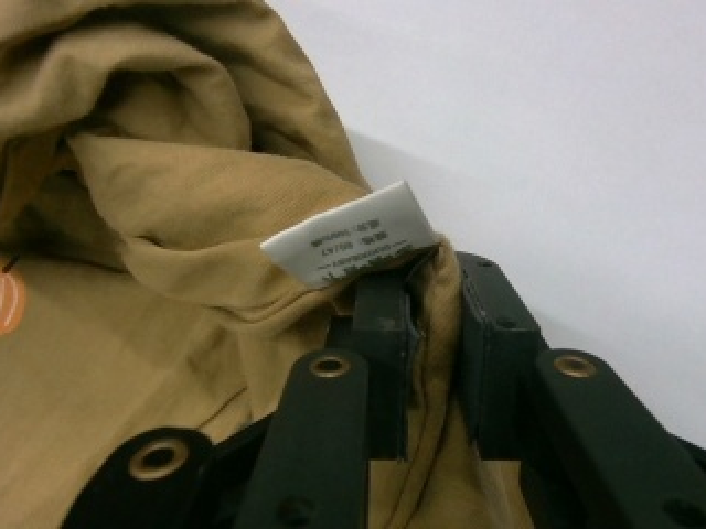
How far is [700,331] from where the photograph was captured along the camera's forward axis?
13.5 centimetres

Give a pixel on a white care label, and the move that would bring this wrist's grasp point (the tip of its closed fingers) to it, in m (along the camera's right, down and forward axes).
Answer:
(351, 245), offset (-0.017, -0.012, -0.022)

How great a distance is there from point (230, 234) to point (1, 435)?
0.07 m

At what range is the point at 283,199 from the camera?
98 millimetres

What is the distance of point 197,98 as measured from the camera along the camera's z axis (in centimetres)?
10.7

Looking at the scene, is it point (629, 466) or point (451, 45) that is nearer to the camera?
point (629, 466)

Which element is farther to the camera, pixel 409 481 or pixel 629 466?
pixel 409 481

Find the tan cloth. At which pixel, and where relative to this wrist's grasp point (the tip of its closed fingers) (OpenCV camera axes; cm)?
(140, 364), offset (-6.9, 1.6, 1.0)

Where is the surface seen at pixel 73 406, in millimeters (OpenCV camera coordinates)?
(-65, 33, 116)

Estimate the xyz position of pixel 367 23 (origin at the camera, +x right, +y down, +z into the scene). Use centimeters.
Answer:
(0.7, -11.6, 22.8)

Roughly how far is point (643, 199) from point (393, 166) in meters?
0.09

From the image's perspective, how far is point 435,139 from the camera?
0.599ft

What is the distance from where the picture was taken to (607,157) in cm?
17.1

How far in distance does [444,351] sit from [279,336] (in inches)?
1.46

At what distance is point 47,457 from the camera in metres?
0.11

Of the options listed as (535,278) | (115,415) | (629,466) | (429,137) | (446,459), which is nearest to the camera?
(629,466)

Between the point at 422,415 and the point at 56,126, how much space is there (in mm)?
94

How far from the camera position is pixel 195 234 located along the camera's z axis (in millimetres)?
101

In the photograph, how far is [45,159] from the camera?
0.12 m
